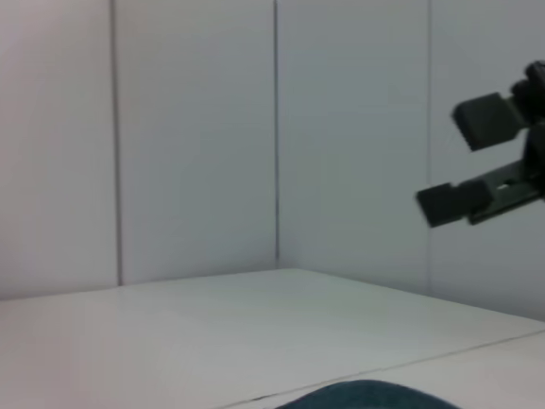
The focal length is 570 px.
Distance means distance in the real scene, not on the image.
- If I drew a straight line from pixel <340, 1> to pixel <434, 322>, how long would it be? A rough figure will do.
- 66 centimeters
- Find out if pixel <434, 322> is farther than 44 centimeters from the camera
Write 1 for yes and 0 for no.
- 1
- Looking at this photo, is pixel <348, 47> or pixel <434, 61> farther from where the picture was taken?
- Pixel <348, 47>
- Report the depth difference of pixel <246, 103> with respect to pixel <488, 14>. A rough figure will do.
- 33 centimeters
